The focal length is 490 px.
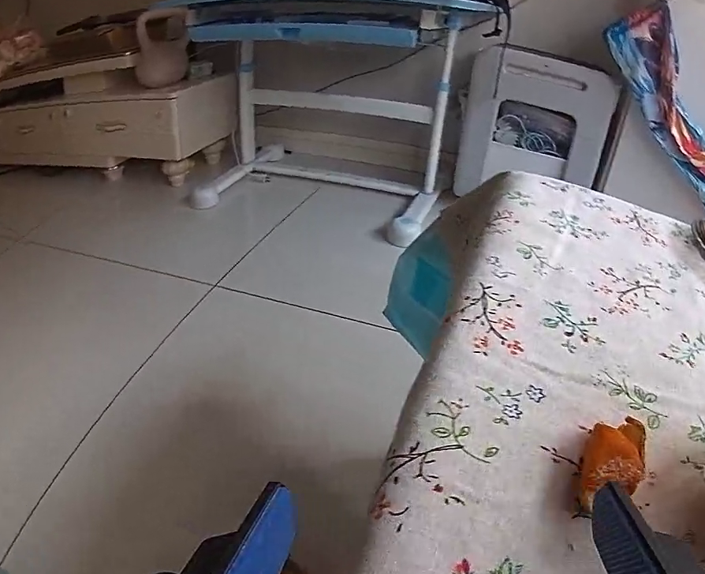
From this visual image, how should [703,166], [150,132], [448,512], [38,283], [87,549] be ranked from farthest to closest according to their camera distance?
[150,132]
[38,283]
[703,166]
[87,549]
[448,512]

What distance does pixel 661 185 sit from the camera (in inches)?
39.72

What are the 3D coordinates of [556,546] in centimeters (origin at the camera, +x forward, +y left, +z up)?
(13.9, -6.8, -8.9)

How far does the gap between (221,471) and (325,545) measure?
188 mm

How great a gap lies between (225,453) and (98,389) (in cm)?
28.9

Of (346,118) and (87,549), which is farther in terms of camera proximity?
(346,118)

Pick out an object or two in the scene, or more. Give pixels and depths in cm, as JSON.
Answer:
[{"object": "white tiled floor", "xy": [89, 363], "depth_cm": 81.8}, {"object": "orange peel", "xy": [613, 462], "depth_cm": 15.0}]

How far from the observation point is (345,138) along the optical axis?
1501mm

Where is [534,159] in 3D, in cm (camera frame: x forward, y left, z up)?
(113.8, -44.2, 33.2)

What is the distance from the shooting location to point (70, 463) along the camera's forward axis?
63.9cm

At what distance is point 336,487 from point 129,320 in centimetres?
56.0

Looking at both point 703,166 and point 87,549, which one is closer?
point 87,549

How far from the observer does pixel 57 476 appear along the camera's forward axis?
619mm

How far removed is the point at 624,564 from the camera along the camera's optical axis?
0.248ft

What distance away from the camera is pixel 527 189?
0.376 m

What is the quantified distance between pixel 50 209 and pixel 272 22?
0.944 m

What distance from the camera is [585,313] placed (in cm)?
25.2

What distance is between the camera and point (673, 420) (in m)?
0.187
